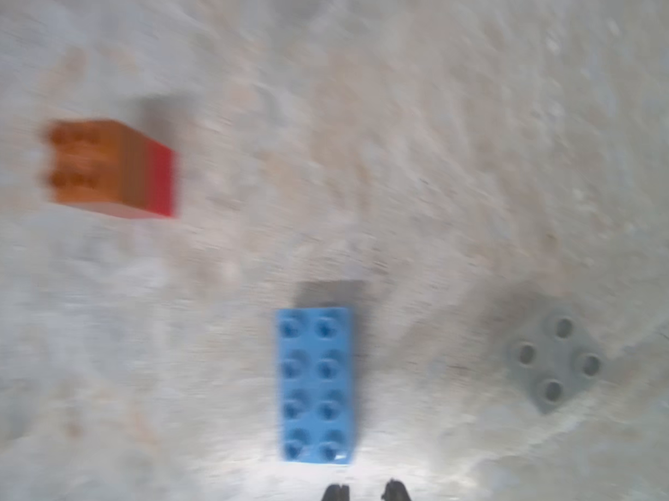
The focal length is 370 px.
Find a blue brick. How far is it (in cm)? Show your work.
Position in the image: (316, 352)
Edges: (279, 387), (352, 385)
Apparent size = √((352 − 279)² + (387 − 385)²) = 73 px
Real size ≈ 3.2 cm
Depth = focal length × real size ÷ apparent size = 370 × 3.2 ÷ 73 = 16.2 cm
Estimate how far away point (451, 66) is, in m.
0.166
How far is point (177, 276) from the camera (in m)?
0.191
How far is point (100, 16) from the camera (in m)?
0.196
